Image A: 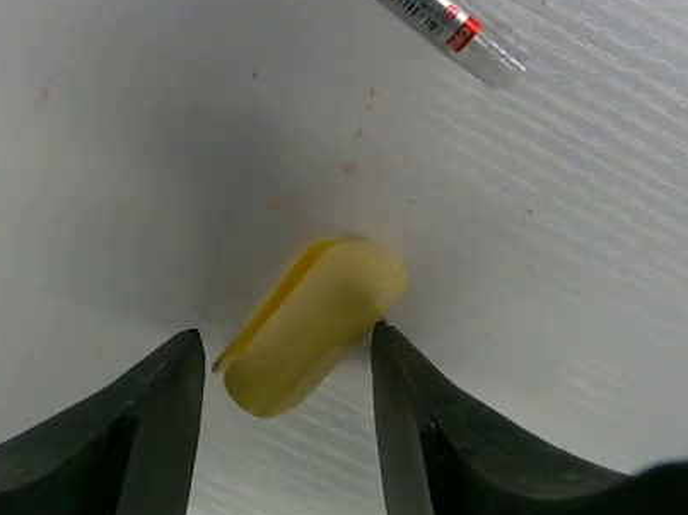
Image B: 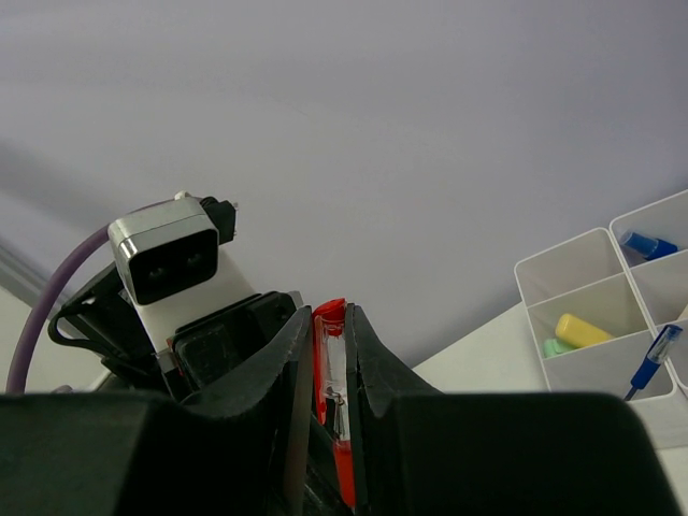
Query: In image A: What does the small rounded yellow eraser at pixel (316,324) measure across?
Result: 2.1 cm
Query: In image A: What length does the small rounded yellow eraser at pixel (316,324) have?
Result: 4.7 cm
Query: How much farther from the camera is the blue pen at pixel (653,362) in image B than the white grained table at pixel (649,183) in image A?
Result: 19.8 cm
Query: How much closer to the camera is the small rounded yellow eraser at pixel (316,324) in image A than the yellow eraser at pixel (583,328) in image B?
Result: 23.4 cm
